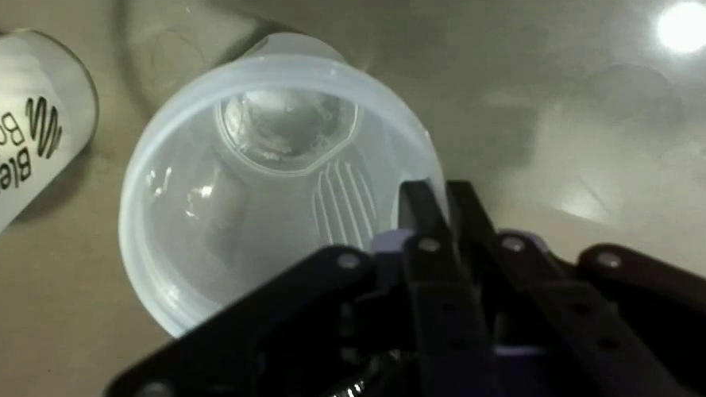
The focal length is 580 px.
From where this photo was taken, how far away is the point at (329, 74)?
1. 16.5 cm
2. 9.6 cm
1
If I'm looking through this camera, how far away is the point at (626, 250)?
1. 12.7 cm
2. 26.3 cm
1
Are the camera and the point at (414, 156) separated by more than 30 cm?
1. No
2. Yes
1
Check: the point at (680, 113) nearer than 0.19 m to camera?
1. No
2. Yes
1
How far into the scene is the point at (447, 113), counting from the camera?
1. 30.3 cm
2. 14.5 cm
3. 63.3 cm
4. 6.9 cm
1
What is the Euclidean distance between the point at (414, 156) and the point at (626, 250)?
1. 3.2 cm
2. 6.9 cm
2
